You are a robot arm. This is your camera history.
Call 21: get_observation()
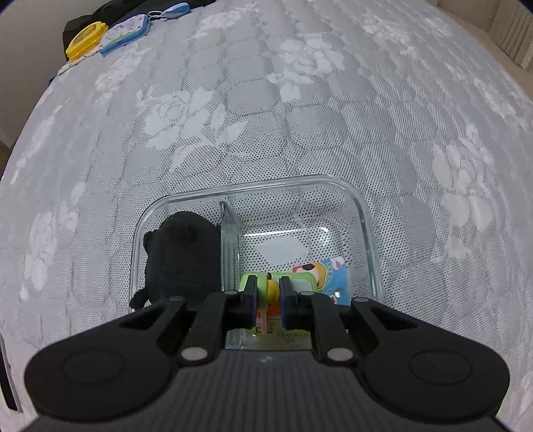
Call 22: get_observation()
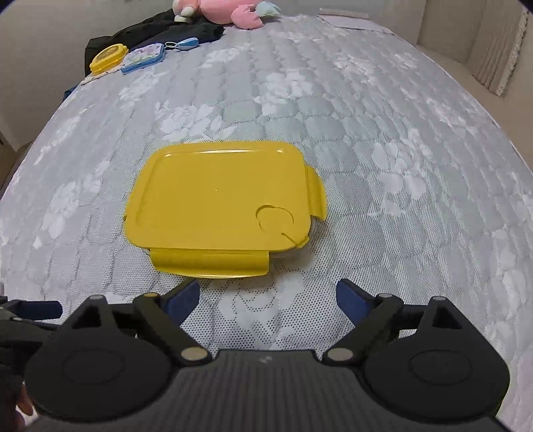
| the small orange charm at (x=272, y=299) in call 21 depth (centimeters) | 12.8 |
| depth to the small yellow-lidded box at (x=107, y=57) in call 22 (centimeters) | 61.8 |
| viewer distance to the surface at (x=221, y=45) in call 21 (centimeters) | 37.3 |
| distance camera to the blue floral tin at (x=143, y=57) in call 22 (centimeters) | 59.8 |
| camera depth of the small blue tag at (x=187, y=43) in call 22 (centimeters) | 63.5 |
